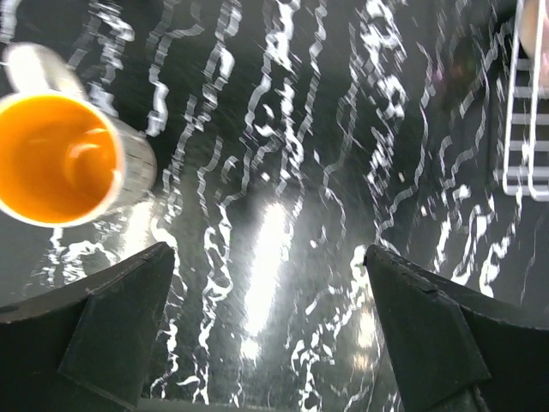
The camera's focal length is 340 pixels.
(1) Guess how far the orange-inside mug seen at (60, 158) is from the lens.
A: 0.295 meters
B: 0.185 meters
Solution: A
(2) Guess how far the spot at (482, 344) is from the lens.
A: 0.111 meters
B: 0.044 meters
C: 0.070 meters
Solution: C
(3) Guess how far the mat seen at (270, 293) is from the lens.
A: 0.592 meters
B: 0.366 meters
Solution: B
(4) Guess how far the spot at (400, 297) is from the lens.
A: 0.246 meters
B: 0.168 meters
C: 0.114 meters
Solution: C
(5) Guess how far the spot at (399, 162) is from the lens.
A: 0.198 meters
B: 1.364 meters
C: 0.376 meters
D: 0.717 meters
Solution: C
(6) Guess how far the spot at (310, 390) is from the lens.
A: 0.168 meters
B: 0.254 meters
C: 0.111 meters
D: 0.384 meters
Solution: D
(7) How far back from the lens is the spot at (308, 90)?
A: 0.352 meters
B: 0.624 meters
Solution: A
